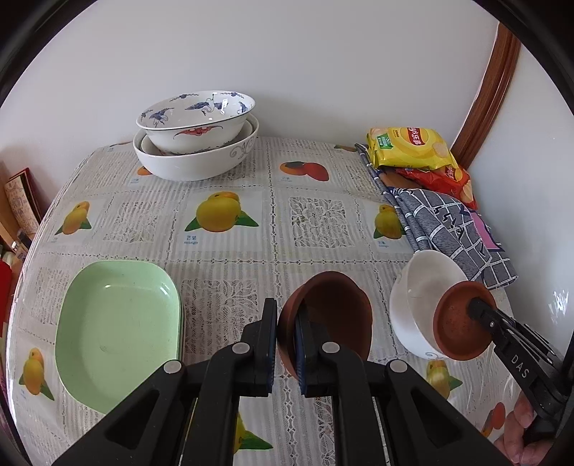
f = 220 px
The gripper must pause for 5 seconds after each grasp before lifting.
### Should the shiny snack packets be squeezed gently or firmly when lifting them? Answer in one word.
Gently

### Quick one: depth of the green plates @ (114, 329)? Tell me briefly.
6.2 inches or so.

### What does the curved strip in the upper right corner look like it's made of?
Brown wood

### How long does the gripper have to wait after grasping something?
5 seconds

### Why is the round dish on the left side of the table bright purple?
It's pale green, not purple

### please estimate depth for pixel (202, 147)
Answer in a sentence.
The depth is 9.8 inches.

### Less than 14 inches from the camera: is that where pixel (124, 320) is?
Yes.

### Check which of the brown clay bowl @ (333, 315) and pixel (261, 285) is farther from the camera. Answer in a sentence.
That would be pixel (261, 285).

